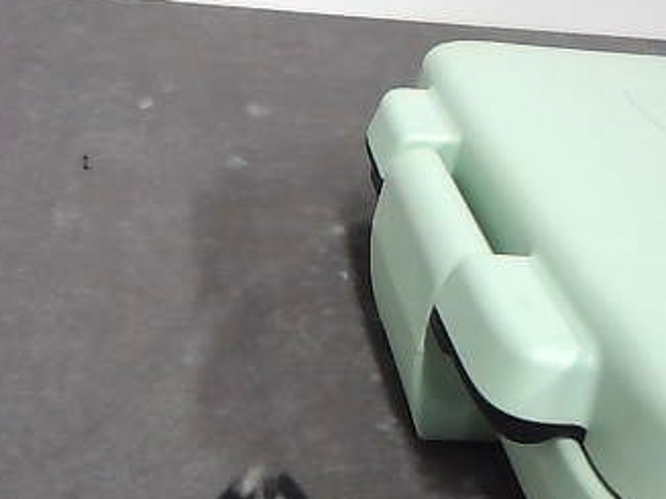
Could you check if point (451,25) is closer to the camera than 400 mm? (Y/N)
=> N
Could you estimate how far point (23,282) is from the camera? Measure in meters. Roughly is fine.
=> 0.35 m
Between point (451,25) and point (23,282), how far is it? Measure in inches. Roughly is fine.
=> 18 in
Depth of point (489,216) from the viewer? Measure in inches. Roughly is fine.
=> 12 in
